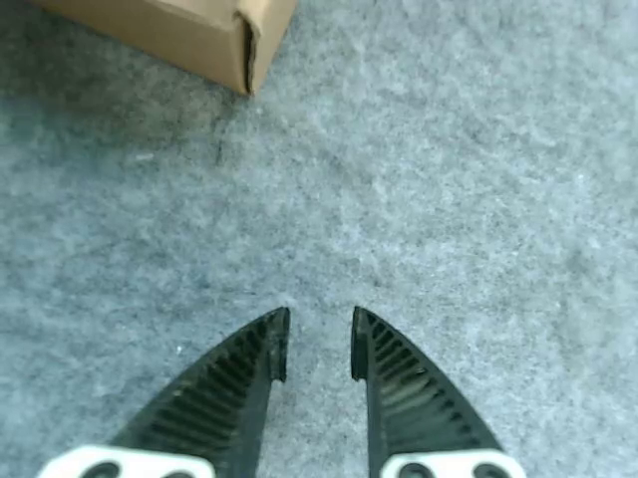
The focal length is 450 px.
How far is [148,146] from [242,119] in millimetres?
29

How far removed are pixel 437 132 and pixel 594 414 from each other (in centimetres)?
10.3

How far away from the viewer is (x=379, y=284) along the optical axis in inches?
5.43

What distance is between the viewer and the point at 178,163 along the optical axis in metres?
0.133

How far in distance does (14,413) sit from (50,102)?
0.087m

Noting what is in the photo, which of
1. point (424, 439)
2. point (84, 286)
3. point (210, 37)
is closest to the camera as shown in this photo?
point (424, 439)

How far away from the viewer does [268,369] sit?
10.4 cm

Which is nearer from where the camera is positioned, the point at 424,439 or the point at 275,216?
the point at 424,439

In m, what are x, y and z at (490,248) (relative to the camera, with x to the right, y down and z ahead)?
(0.051, 0.003, 0.144)

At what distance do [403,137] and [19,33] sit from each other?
0.118m

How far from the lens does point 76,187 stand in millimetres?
128

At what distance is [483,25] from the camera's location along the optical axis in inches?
5.99

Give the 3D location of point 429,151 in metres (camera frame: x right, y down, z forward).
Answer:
(0.032, -0.028, 0.144)

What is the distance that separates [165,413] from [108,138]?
0.085 metres

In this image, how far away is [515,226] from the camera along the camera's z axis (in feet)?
0.479

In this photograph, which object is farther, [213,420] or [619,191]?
[619,191]

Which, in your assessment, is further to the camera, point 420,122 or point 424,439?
point 420,122

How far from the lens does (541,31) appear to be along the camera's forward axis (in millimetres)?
155

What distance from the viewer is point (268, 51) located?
0.123m

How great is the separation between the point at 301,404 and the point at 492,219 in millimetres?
83

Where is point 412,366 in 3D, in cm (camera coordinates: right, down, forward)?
(1.9, 2.9, 10.3)

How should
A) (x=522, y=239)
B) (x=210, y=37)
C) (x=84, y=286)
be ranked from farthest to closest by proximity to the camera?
(x=522, y=239) > (x=84, y=286) > (x=210, y=37)

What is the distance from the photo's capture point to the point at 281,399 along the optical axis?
0.131m
